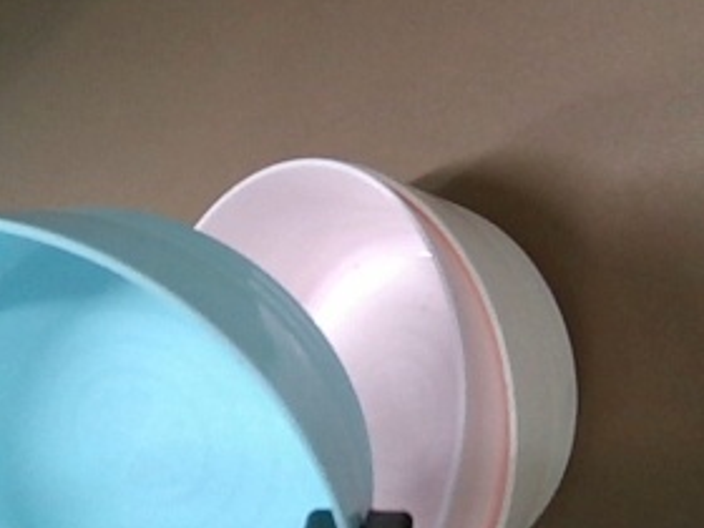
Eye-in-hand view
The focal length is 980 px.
(1) Distance of the white bowl near 531,368 from the lens, in cm? Leave out the unit.
Solution: 22.3
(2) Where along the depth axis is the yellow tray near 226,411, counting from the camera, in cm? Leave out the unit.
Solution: can't see any yellow tray
